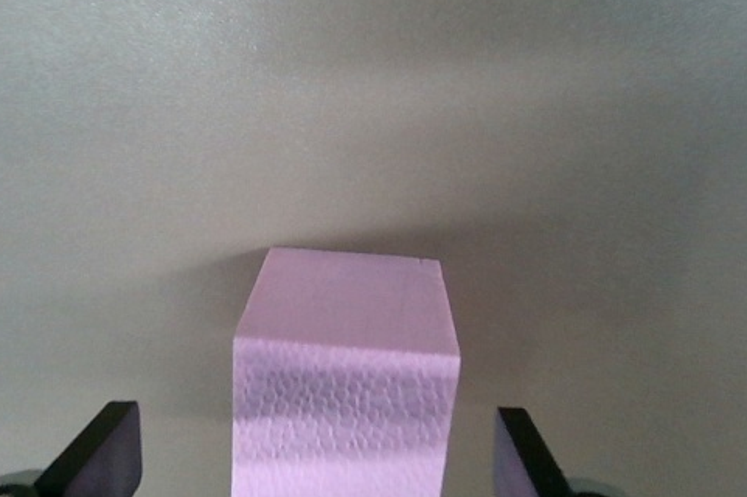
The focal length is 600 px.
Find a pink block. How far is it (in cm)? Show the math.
Pixel: (345, 344)
Opposite edges: (235, 375), (454, 397)
Span in pixels = √((454 - 235)² + (397 - 375)²) = 220 px
Real span ≈ 5.8 cm
Distance from the camera = focal length · real span / span in pixels = 600 · 5.8 / 220 = 15.8 cm
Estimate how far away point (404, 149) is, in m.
0.202
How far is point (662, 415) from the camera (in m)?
0.230
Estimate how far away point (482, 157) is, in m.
0.202
